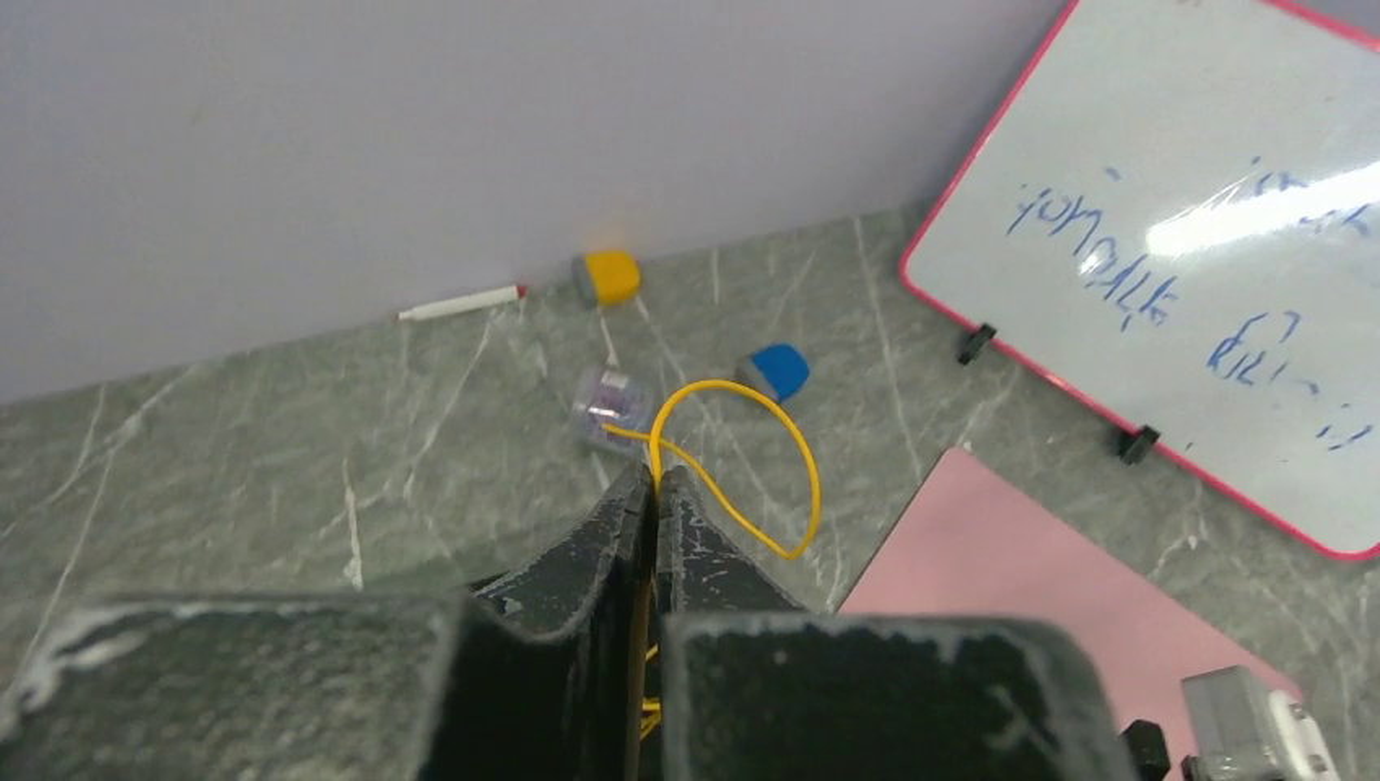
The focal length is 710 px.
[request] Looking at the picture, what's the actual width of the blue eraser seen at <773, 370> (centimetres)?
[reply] roughly 4.9 centimetres
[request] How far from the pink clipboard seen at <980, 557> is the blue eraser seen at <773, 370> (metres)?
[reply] roughly 0.218 metres
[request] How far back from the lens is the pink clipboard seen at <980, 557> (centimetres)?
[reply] roughly 54.4 centimetres
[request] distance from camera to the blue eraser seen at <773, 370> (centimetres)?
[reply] roughly 57.9 centimetres
